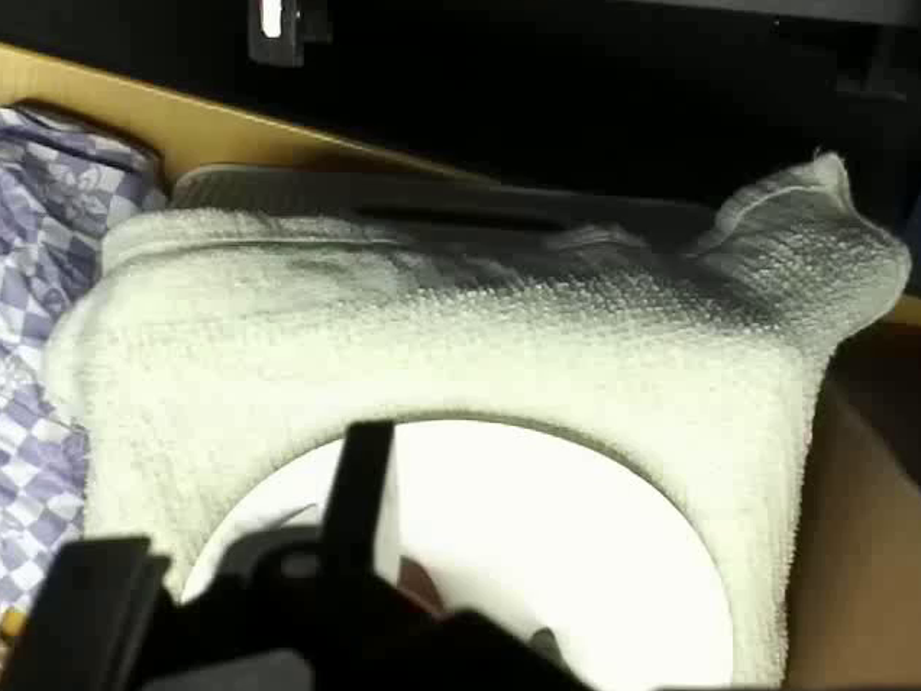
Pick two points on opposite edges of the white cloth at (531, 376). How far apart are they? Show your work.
True size ≈ 27.6 cm
Edges: (81, 301), (808, 422)
Apparent size = sqrt((808 - 81)^2 + (422 - 301)^2) = 737 px
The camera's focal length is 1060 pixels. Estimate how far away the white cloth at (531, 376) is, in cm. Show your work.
Distance = focal length * true size / apparent size = 1060 * 27.6 / 737 = 39.7 cm
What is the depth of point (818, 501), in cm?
44.5
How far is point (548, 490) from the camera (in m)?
0.409
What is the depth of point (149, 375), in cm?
38.6
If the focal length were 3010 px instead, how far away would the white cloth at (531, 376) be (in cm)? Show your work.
Distance = focal length * true size / apparent size = 3010 * 27.6 / 737 = 112.7 cm
